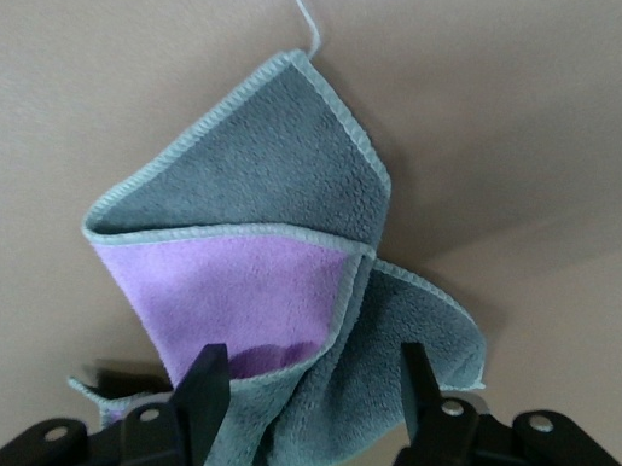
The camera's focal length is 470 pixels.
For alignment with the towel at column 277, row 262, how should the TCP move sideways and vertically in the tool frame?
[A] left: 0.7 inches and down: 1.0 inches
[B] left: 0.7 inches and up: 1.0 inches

[B]

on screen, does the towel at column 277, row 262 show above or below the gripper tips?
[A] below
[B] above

[B]

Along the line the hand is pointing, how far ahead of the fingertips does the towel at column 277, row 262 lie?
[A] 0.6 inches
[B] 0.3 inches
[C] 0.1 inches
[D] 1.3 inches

[D]

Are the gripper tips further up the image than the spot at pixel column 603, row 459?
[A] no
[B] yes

[B]

